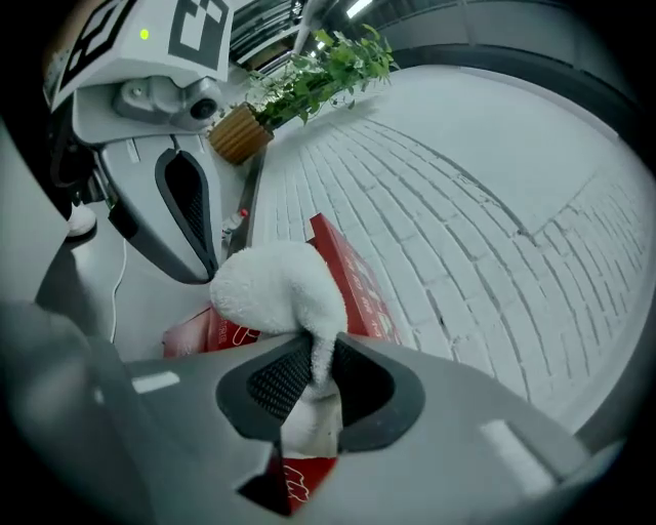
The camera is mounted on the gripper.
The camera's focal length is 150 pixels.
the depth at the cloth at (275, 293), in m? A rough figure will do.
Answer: 0.11
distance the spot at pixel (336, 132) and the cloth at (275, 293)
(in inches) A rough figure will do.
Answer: 48
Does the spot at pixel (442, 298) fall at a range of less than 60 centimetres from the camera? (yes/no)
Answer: Yes.
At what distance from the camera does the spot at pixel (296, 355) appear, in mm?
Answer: 81
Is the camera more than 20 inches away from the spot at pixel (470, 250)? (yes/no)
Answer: No.
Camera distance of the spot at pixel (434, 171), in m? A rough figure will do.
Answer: 0.42
